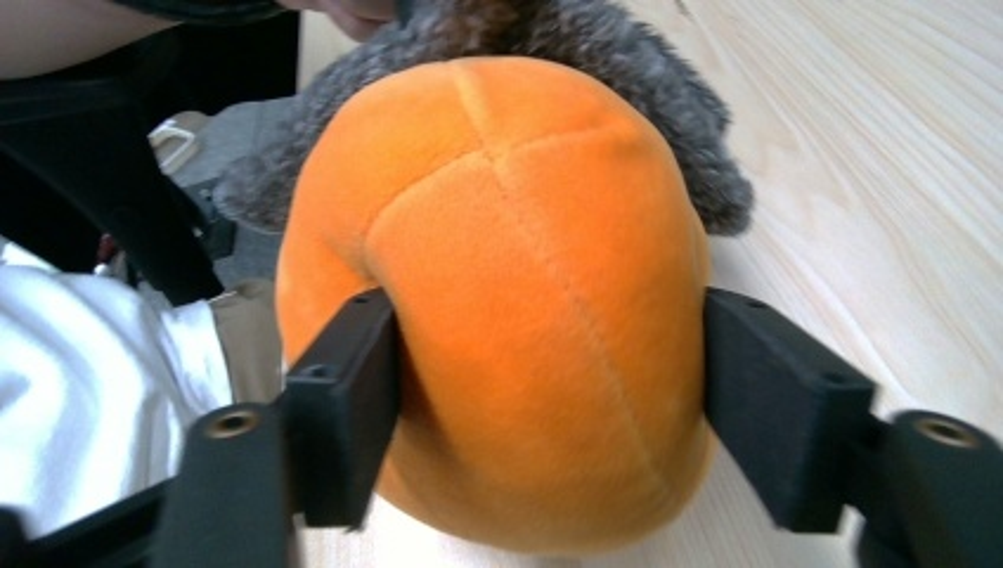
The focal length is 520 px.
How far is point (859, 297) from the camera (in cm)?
19.8
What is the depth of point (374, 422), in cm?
7.8
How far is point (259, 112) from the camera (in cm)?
160.1
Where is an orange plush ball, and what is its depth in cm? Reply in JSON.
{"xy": [493, 202], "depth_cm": 8.1}
